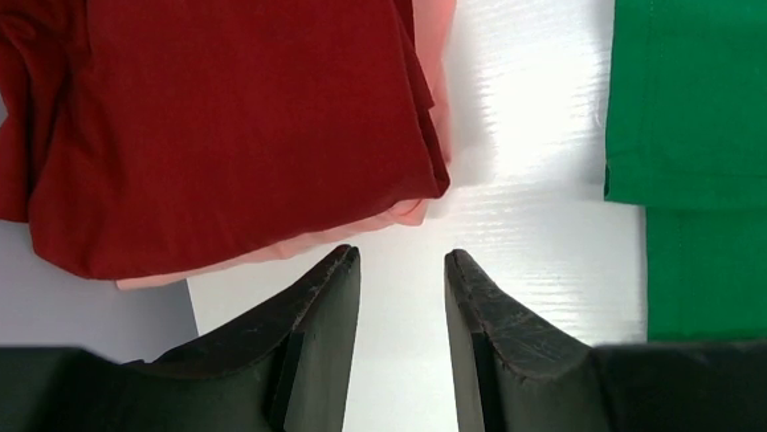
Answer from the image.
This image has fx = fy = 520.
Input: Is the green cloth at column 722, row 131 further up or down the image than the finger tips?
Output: Up.
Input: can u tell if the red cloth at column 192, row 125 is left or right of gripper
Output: Left.
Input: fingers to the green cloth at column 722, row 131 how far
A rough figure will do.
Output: About 6 in.
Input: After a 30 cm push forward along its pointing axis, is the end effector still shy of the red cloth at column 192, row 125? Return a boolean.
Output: False
